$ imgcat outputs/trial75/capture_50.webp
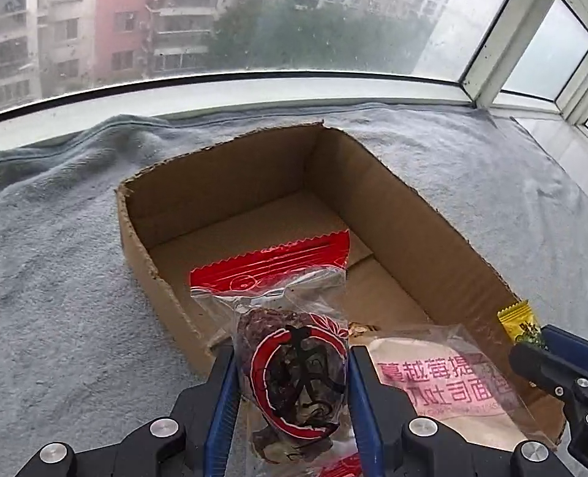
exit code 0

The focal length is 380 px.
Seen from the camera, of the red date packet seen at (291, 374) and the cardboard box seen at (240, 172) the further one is the cardboard box.
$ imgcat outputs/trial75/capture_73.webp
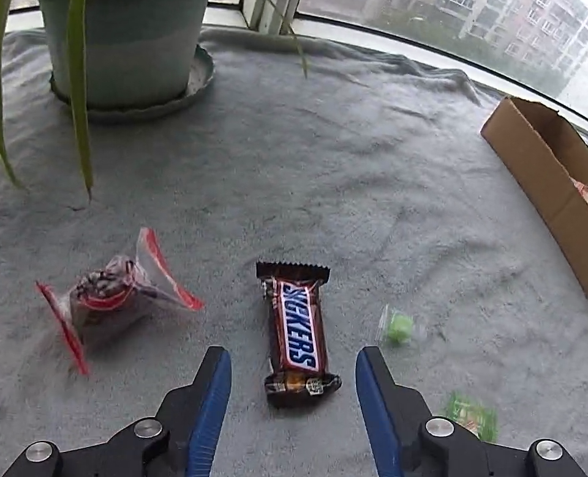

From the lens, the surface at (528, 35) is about 0.481 metres away.
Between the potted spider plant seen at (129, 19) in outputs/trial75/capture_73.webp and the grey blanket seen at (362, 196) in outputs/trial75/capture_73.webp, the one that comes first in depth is the potted spider plant.
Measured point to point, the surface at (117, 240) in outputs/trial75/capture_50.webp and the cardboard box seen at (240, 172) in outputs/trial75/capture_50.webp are 0.092 metres apart.
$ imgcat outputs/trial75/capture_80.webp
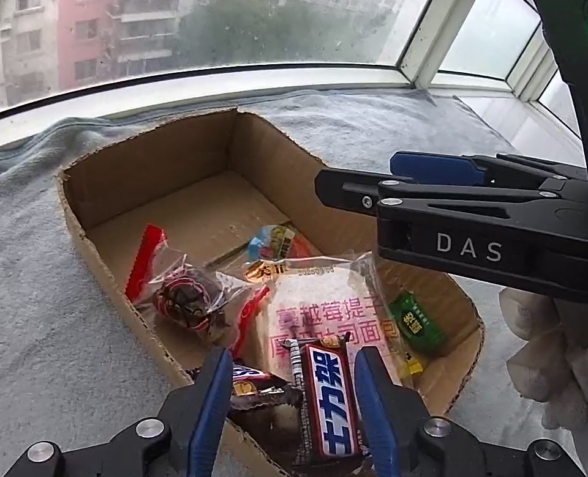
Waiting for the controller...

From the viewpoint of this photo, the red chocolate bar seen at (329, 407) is 0.160 metres away.
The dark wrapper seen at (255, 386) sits 0.156 metres from the camera.
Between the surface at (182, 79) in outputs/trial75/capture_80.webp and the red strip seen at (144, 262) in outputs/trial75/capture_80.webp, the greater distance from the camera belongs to the surface at (182, 79) in outputs/trial75/capture_80.webp.
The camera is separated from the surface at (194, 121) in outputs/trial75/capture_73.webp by 0.283 metres.
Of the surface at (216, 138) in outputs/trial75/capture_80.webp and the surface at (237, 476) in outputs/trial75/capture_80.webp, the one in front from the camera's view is the surface at (237, 476) in outputs/trial75/capture_80.webp.
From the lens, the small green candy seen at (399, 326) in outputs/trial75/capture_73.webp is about 0.218 metres away.
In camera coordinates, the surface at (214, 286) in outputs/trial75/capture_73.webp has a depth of 0.206 metres.
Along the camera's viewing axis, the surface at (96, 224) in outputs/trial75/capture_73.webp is 0.208 metres out.
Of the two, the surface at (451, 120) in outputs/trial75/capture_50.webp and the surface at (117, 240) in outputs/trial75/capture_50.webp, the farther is the surface at (451, 120) in outputs/trial75/capture_50.webp.
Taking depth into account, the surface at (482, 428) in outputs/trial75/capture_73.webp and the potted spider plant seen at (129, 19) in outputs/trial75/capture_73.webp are 0.338 metres apart.
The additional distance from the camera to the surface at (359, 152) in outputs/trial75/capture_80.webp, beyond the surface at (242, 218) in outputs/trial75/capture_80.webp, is 0.131 metres.
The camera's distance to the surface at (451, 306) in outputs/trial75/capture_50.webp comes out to 0.243 metres.
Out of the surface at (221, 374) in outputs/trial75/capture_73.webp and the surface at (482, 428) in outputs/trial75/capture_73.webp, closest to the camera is the surface at (221, 374) in outputs/trial75/capture_73.webp.
